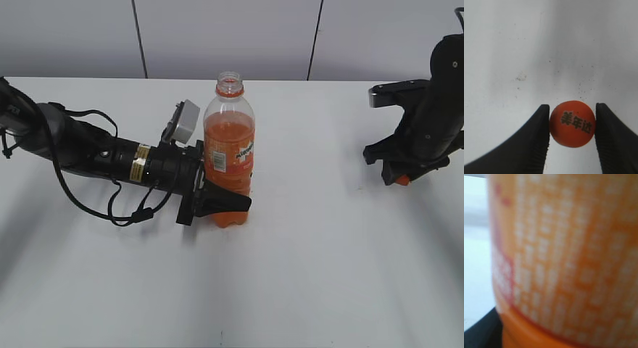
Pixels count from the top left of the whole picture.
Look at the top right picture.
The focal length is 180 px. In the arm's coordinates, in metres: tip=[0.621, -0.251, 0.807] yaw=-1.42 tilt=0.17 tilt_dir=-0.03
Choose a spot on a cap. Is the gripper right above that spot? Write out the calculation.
Cap: at (572, 123)
Spot straight below the gripper: (573, 118)
Gap right in the picture ≈ -0.002 m
Gap up in the picture ≈ 0.005 m, ignoring height (the point only appears below the landing spot because of the viewpoint)
Picture right, in the arm's axes = (cos(yaw), sin(yaw)) = (cos(-1.42), sin(-1.42)) = (0.150, -0.989)
Picture up, in the arm's axes = (-sin(yaw), cos(yaw)) = (0.989, 0.150)
Move = gap right × picture right + gap up × picture up = -0.002 × (0.150, -0.989) + 0.005 × (0.989, 0.150) = (0.005, 0.003) m
Goal = tip + move = (0.621, -0.251) + (0.005, 0.003) = (0.626, -0.248) m
Length of the move = √(0.005² + 0.003²) = 0.006 m
Lined up (within 0.02 m)? 0.006 < 0.02, so yes
